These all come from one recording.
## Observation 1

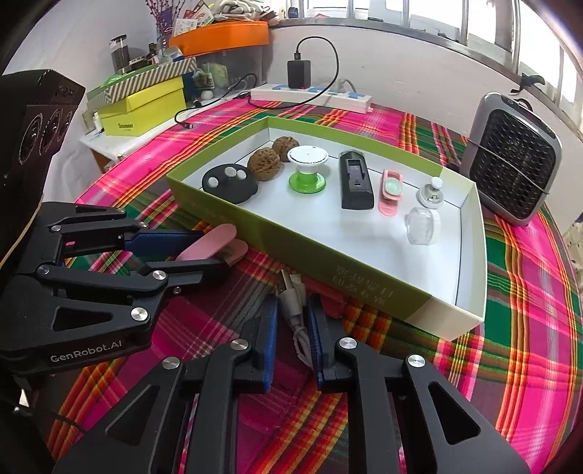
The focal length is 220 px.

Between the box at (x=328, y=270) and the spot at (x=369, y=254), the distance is 44 mm.
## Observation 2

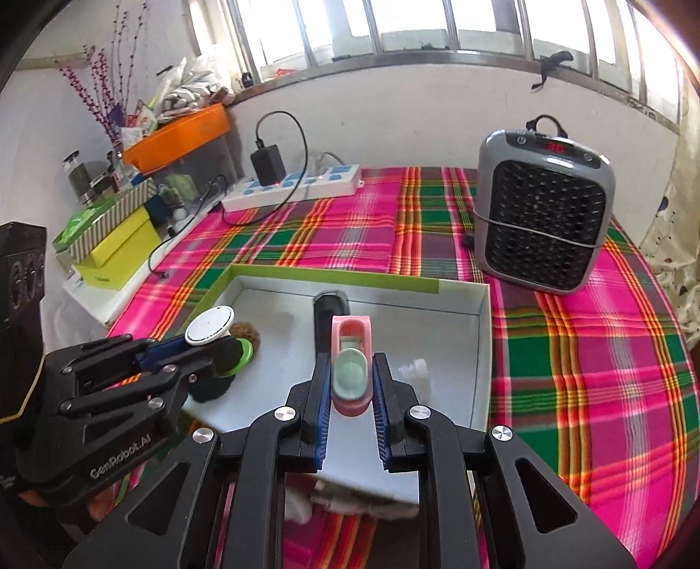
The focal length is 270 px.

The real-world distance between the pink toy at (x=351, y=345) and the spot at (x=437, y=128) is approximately 461 mm.
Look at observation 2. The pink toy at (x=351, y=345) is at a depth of 124 mm.
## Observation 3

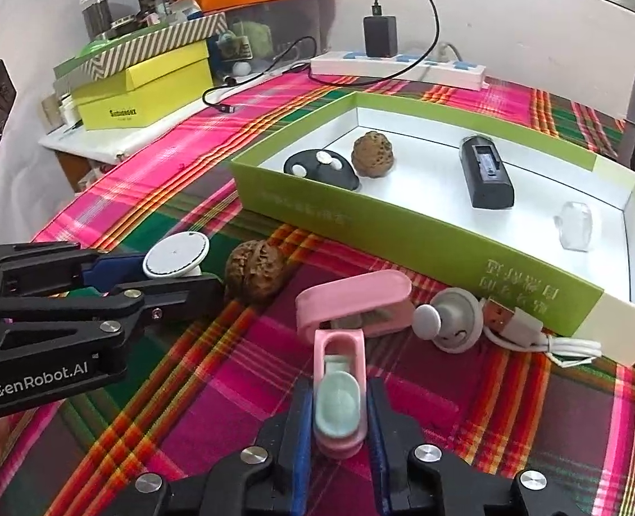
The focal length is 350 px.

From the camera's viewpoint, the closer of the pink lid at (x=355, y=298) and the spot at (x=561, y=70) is the pink lid at (x=355, y=298).
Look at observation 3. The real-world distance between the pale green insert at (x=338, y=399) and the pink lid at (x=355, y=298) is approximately 41 mm.
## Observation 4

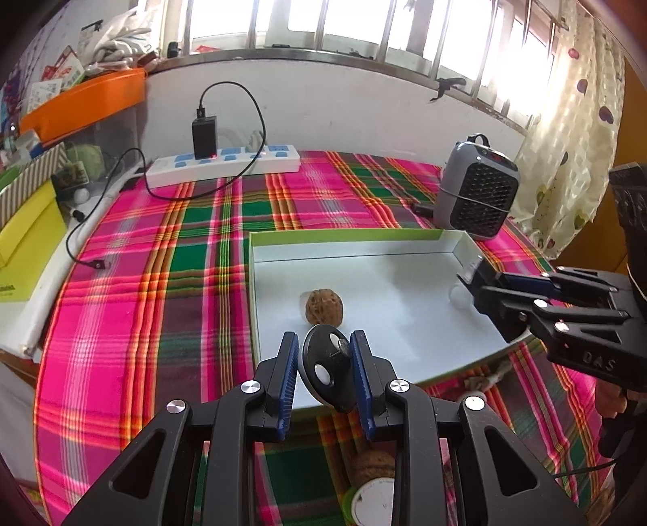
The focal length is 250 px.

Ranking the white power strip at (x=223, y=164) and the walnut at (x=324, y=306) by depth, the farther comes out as the white power strip.
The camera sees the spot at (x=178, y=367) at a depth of 148 mm.
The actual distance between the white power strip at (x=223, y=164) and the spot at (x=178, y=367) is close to 301 mm.
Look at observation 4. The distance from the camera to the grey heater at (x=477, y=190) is 258 mm.
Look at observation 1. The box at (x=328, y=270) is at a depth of 122 mm.
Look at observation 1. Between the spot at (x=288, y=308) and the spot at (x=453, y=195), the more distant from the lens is the spot at (x=453, y=195).
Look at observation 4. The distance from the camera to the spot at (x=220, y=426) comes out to 57 mm.
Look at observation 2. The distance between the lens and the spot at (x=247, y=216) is 420 mm.
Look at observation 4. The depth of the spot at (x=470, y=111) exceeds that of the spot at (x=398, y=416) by 392 mm.
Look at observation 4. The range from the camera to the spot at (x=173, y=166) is 310 mm.
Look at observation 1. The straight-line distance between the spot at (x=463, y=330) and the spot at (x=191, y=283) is 150 mm.
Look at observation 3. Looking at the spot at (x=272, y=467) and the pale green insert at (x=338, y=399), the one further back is the pale green insert at (x=338, y=399).
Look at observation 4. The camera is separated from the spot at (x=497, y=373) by 164 mm.
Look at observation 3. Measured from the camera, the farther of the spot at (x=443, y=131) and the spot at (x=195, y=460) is the spot at (x=443, y=131).
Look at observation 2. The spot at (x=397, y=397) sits 88 mm from the camera.
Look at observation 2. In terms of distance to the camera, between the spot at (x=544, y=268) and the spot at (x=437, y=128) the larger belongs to the spot at (x=437, y=128).
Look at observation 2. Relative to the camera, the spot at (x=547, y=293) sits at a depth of 197 mm.
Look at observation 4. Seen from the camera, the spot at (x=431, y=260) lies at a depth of 264 mm.
